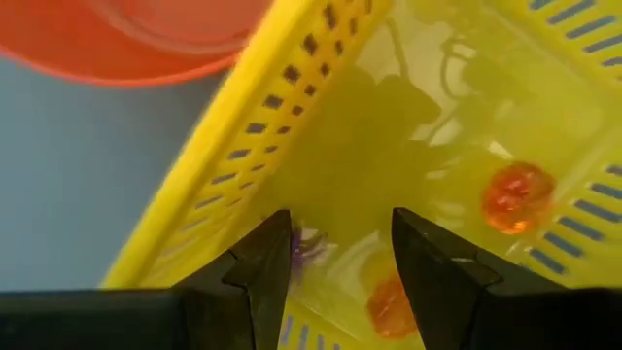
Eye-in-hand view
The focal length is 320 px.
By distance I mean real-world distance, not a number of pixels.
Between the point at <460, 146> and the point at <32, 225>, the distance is 0.161 meters.
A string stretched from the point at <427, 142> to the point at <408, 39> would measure 0.033 meters.
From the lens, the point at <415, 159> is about 0.106 meters away.
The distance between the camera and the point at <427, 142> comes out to 0.105 meters.
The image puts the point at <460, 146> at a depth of 0.104 meters.
